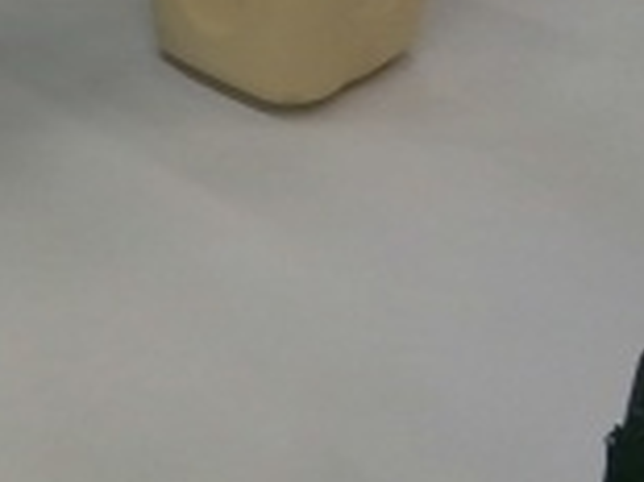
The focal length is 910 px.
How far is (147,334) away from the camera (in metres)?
0.24

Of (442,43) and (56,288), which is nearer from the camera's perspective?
(56,288)

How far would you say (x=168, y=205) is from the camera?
0.29 meters

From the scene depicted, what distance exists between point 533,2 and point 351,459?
25.7cm

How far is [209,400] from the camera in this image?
227 millimetres

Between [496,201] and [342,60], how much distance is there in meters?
0.07

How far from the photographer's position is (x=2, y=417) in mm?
215

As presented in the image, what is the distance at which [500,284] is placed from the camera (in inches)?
10.73

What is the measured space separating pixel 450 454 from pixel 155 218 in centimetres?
11.7

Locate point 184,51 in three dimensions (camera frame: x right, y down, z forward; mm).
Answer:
(-51, -69, 337)

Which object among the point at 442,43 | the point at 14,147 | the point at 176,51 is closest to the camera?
the point at 14,147

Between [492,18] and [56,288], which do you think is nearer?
[56,288]

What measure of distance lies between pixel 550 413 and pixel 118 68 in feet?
0.69

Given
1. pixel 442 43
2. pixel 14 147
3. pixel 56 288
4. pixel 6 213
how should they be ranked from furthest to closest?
pixel 442 43
pixel 14 147
pixel 6 213
pixel 56 288

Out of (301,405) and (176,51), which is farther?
(176,51)

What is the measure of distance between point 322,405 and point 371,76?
0.538ft

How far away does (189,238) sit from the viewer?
0.28 m

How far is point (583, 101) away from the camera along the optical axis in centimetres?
35.3

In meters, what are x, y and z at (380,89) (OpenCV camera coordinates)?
(0.019, -0.055, 0.351)

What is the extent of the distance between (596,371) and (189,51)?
0.18 m

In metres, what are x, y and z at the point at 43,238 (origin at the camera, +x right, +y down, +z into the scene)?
(-0.086, -0.001, 0.270)

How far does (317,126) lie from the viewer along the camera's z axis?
0.33 metres

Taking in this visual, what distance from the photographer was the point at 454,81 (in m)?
0.36
